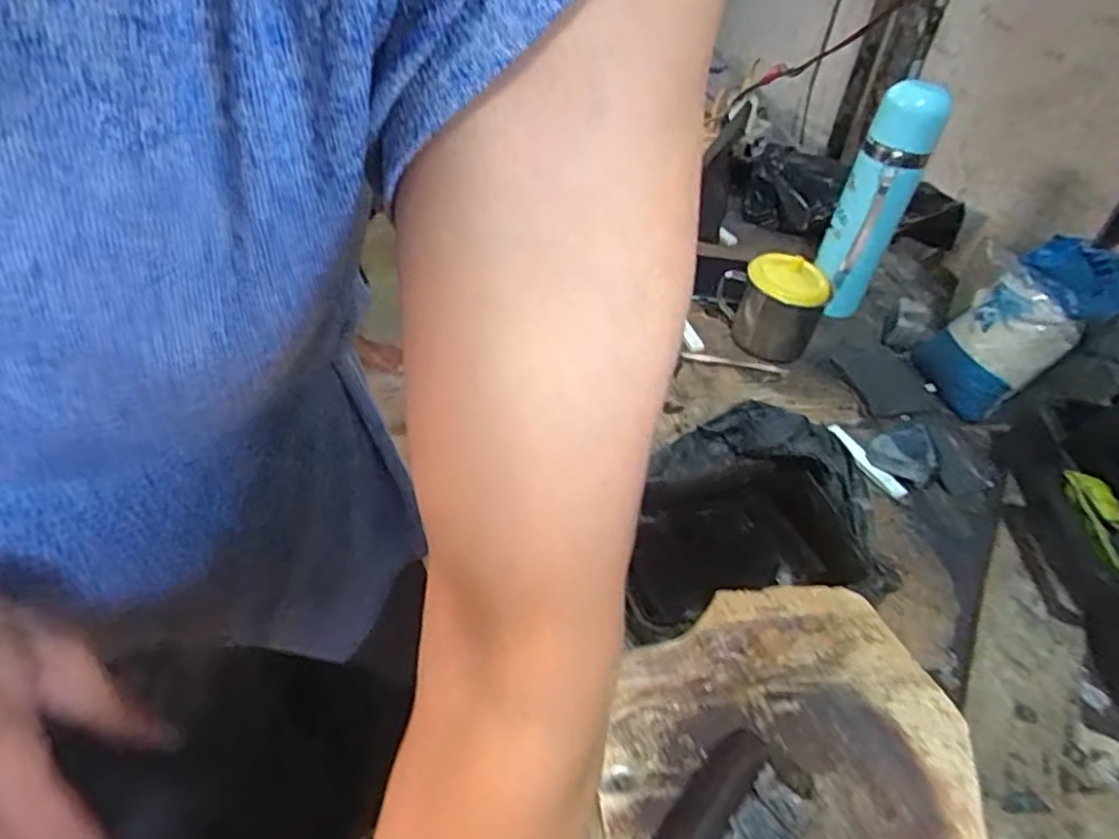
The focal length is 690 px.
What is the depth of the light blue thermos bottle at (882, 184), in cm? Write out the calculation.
Edge pixels: (932, 82), (826, 316)
Physical size ≈ 25.7 cm
Apparent size = √((932 - 826)² + (316 - 82)²) = 257 px
Distance from the camera = focal length · physical size / apparent size = 690 · 25.7 / 257 = 69.0 cm
